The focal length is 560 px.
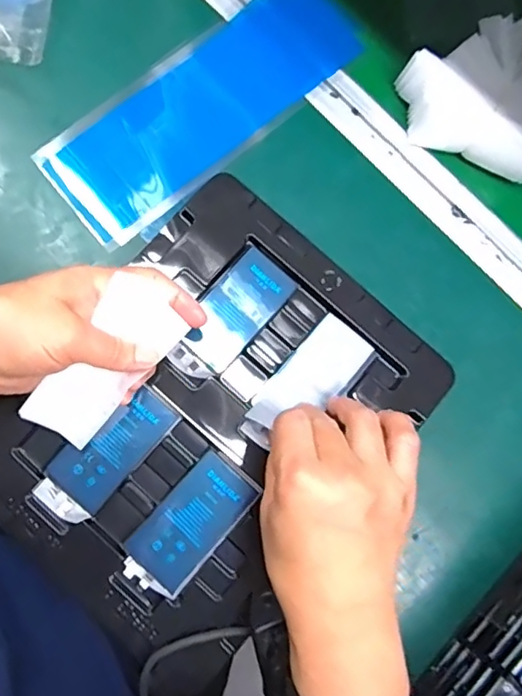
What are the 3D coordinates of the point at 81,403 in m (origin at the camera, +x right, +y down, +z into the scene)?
(-0.105, 0.033, 0.318)

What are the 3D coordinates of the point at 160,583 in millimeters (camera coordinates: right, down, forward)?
(-64, 150, 355)

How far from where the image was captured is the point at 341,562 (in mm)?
283

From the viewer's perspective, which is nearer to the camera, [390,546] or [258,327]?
[390,546]

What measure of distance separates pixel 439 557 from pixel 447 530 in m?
0.020

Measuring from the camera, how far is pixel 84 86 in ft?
1.360

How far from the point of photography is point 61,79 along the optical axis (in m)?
0.414

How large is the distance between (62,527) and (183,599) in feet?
0.293

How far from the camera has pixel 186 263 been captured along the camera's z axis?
377 mm

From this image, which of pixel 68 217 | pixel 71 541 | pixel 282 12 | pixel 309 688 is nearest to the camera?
pixel 309 688

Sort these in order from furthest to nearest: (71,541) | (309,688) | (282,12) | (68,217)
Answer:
(282,12), (68,217), (71,541), (309,688)

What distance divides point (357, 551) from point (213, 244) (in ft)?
0.701

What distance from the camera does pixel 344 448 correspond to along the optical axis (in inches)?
12.06

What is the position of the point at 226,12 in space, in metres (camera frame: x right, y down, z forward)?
(-0.028, -0.271, 0.441)

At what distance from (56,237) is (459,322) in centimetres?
30.9

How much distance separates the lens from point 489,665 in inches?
14.57

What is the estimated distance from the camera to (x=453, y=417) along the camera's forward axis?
425 mm

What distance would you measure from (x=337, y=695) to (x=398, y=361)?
0.659 ft

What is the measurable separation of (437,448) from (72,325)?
0.924ft

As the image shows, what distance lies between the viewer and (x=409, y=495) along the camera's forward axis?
30.6 centimetres

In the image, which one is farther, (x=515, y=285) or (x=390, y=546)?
(x=515, y=285)

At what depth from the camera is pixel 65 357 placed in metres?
0.282

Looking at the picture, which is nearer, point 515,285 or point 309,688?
point 309,688
